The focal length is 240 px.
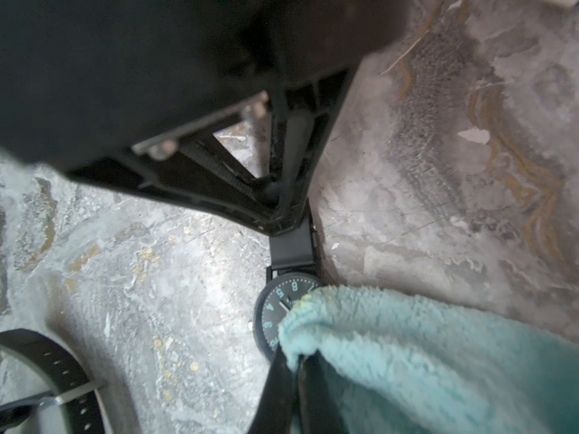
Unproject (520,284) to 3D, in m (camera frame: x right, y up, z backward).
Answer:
(0.097, -0.026, -0.099)

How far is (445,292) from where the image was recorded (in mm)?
105

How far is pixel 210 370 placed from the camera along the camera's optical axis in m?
0.122

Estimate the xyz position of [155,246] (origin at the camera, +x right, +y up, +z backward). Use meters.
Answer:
(-0.073, -0.015, -0.135)

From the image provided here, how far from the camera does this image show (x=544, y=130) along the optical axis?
4.05 inches

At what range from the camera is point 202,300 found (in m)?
0.127

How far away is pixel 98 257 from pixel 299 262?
0.386 ft

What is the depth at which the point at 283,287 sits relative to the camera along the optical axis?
108 mm

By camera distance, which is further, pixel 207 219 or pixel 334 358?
pixel 207 219

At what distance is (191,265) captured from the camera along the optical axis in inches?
5.11

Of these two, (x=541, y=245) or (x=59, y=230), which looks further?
(x=59, y=230)

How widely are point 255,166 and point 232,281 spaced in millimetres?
57

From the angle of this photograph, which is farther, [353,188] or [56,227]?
[56,227]

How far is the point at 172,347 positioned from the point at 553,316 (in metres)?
0.172

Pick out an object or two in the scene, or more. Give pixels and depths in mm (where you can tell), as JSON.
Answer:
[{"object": "watch strap", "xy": [294, 249], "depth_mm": 110}, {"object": "dial", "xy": [272, 318], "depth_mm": 110}, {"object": "teal cloth", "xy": [432, 356]}]

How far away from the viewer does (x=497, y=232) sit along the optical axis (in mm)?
103

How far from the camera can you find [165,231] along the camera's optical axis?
135 millimetres

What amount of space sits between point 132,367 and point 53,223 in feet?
0.311
